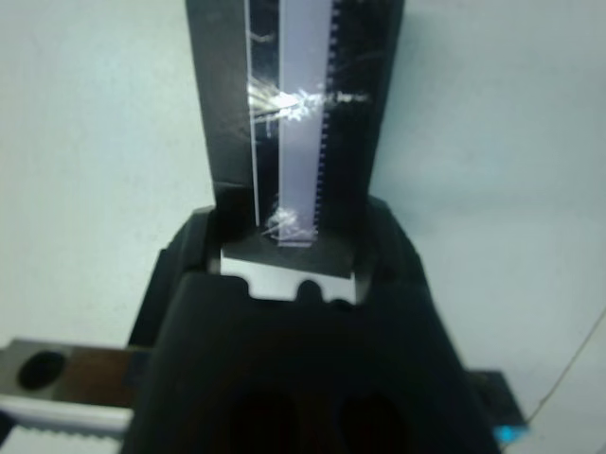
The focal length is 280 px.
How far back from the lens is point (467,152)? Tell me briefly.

Depth: 5.1 in.

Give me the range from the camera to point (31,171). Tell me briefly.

5.5 in from the camera.

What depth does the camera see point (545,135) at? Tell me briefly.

Roughly 4.9 in from the viewpoint.

